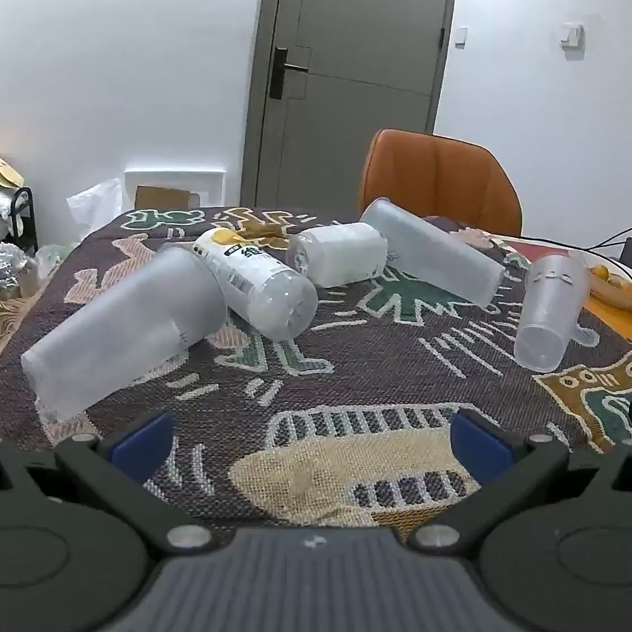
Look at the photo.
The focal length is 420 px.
(1) Should a gripper that must stay clear of the labelled plastic bottle at column 262, row 289 avoid moving left from the frosted cup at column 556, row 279, as seen by the camera?
Solution: yes
(2) If a divider is placed between the frosted cup and the labelled plastic bottle at column 262, row 289, on which side of it in the image does the frosted cup end up, right or left?
Solution: right
